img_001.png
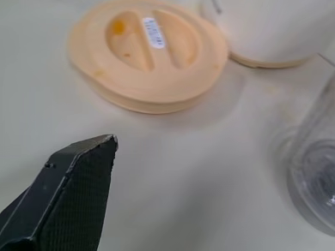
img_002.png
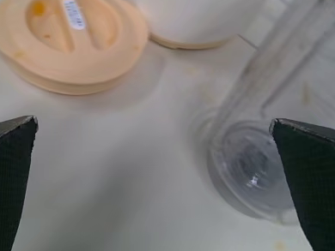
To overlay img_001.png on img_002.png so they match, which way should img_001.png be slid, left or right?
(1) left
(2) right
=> 1
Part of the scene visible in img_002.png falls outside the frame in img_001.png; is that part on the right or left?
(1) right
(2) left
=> 1
